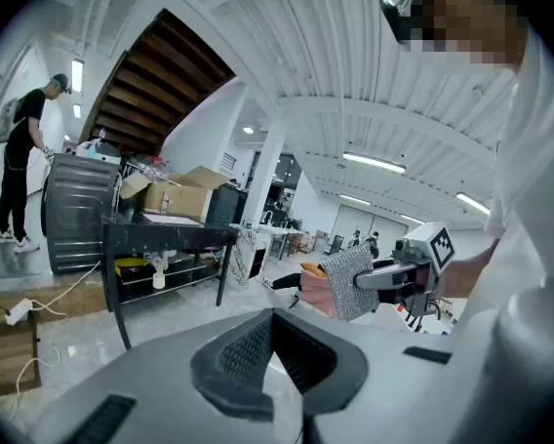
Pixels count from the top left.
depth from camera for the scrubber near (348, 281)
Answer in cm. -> Close to 21.6 cm.
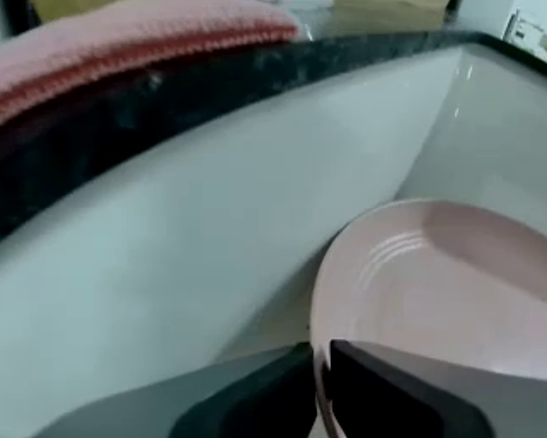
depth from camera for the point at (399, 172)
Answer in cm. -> Close to 18.8 cm.
